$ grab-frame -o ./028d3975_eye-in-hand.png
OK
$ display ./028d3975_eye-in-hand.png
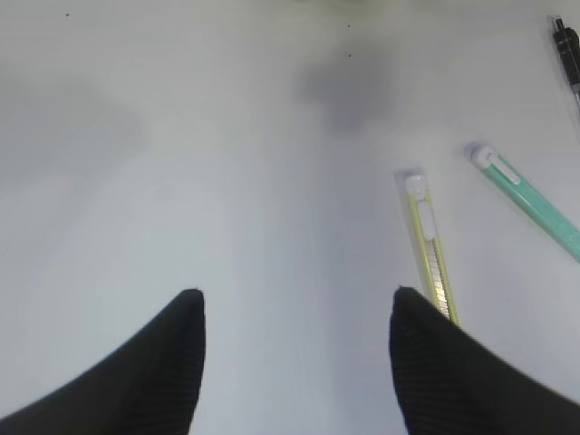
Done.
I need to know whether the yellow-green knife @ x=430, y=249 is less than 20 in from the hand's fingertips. Yep.
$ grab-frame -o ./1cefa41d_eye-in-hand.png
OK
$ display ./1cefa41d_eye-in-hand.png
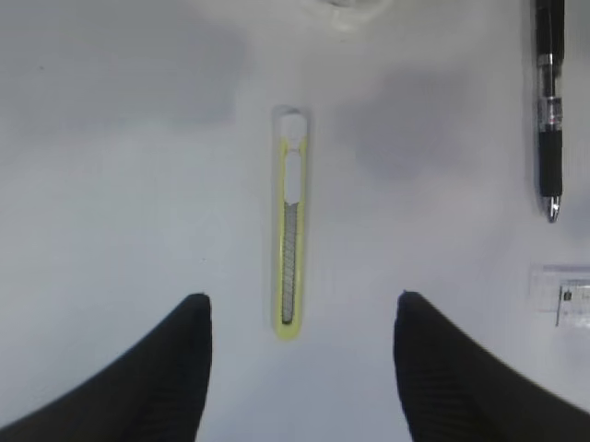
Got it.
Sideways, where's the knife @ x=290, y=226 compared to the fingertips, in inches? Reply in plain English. The horizontal offset in the image from the tool tip to the knife @ x=290, y=226 is 0.2 in to the left.
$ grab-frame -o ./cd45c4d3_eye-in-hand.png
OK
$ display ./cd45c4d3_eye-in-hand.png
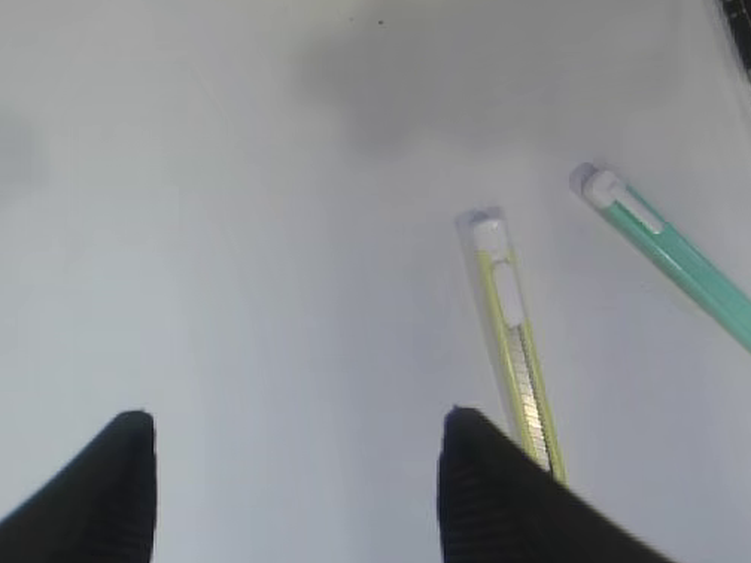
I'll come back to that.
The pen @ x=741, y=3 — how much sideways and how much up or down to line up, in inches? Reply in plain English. To aim the arm at the pen @ x=741, y=3, jog it 8.0 in to the right and 2.6 in up.
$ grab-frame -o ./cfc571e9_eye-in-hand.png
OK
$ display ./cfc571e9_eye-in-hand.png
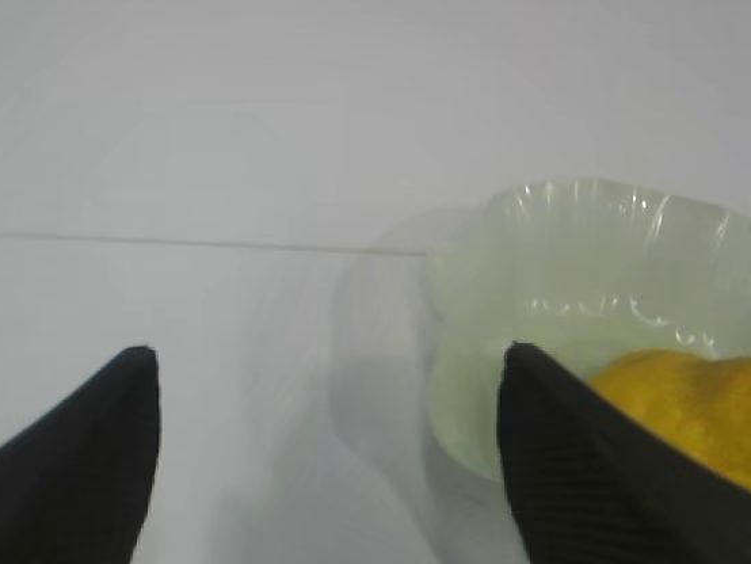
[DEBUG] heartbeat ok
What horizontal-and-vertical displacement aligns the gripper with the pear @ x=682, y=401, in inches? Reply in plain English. For a straight-on approach to the pear @ x=682, y=401, shift the end effector 5.0 in to the right and 2.9 in down.
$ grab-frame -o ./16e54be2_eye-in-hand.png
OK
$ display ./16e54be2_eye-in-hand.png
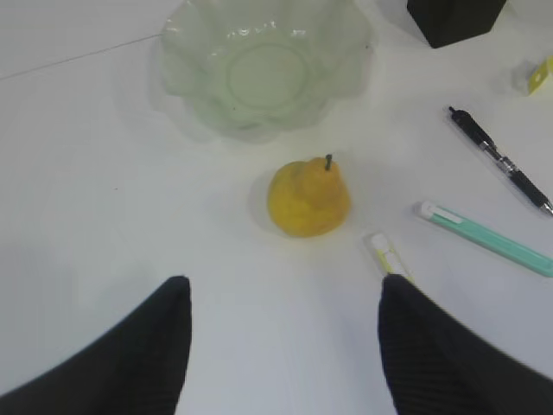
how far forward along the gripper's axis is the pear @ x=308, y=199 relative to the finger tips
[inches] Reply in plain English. In the gripper's forward direction, the gap from the tips to the pear @ x=308, y=199 measures 9.0 in.
